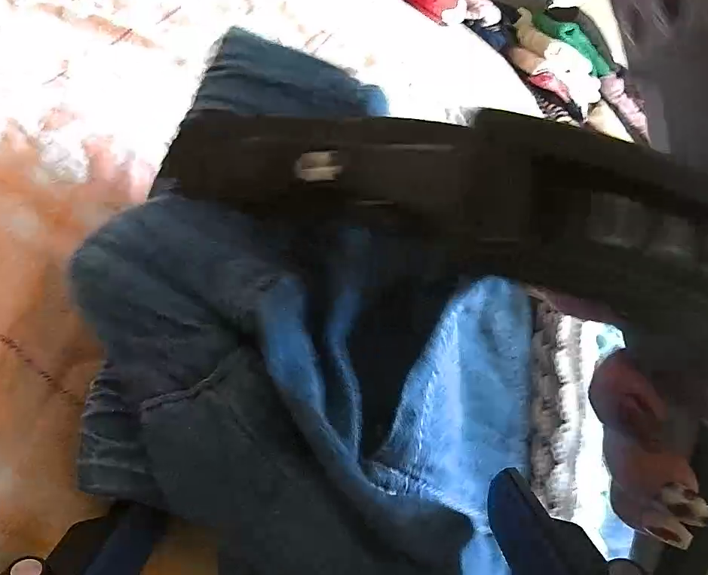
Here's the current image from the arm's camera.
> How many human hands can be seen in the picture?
There is one hand, partly visible at the right.
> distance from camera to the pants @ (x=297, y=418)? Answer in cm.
8.0 cm
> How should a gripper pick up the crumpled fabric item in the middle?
Pinch a raised fold, then lift gently.
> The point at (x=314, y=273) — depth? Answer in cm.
9.3 cm
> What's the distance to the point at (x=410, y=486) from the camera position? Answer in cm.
9.7 cm
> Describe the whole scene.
A crumpled blue denim garment lies on a patterned orange and white cloth. A dark, blurry device held by a hand crosses in front of it, and a pile of colorful fabric items sits in the top right. Dark gripper tips show along the bottom edge.
